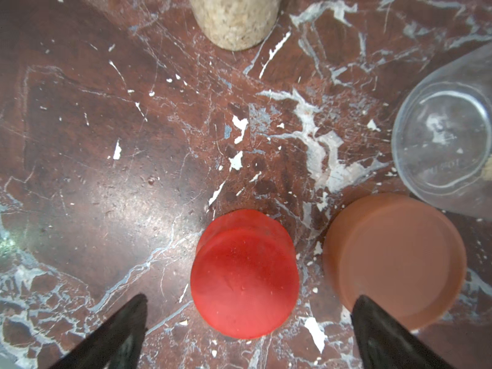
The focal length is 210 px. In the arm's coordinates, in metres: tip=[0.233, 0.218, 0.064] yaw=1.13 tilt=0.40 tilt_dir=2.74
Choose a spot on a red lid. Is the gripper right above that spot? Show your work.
Red lid: pixel (244, 277)
Where the gripper would land: (250, 274)
Offset right in the image ≈ -0.005 m
Offset up in the image ≈ -0.002 m
Image right, in the arm's axes = (cos(yaw), sin(yaw)) = (cos(1.13), sin(1.13)) = (0.427, 0.904)
Image up, in the arm's axes = (-sin(yaw), cos(yaw)) = (-0.904, 0.427)
Move = offset right × image right + offset up × image up = -0.005 × (0.427, 0.904) + (-0.002) × (-0.904, 0.427) = (0.000, -0.005) m
Goal = tip + move = (0.233, 0.218) + (0.000, -0.005) = (0.233, 0.213) m
Distance to move = √(0.000² + (-0.005)²) = 0.005 m
Lined up (within 0.02 m)? 0.005 < 0.02, so yes
